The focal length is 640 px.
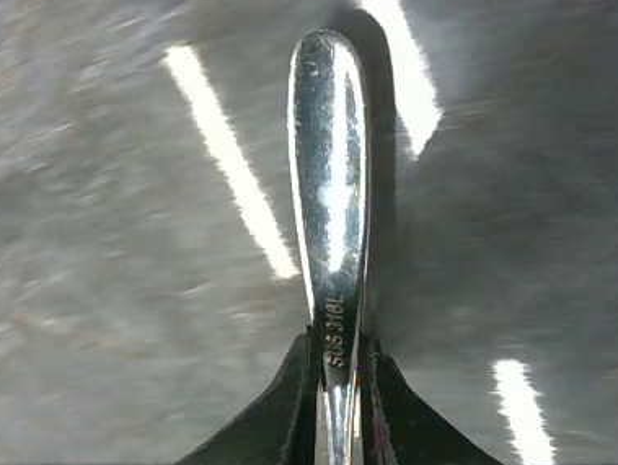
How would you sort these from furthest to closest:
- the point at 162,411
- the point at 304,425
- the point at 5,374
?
the point at 5,374
the point at 162,411
the point at 304,425

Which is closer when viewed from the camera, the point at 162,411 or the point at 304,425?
the point at 304,425

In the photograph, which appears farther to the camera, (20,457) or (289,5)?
(20,457)

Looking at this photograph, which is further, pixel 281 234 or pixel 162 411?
pixel 162 411

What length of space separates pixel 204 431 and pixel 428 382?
0.09m

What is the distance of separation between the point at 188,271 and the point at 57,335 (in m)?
0.07

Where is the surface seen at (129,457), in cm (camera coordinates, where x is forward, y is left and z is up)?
(23.6, 6.6, -8.4)

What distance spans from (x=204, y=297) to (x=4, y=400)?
13.5 centimetres

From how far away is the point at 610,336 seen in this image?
0.401 feet

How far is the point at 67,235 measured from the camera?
180 millimetres

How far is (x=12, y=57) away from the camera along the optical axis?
0.15 metres

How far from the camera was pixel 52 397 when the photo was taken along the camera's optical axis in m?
0.24

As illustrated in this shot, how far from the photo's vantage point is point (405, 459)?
0.08 meters

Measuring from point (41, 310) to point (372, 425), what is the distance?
14.5cm

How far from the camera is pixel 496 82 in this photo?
10.7cm

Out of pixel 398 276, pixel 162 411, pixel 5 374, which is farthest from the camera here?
pixel 5 374

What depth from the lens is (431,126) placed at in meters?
0.12

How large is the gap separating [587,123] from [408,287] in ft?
0.17

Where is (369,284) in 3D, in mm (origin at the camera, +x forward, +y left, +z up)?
(142, -14, -12)

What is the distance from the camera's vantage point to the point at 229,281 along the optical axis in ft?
0.53

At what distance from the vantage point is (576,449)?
0.464 feet

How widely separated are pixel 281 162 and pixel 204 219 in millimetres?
29

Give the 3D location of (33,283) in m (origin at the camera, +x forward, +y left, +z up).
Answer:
(0.200, 0.084, -0.016)
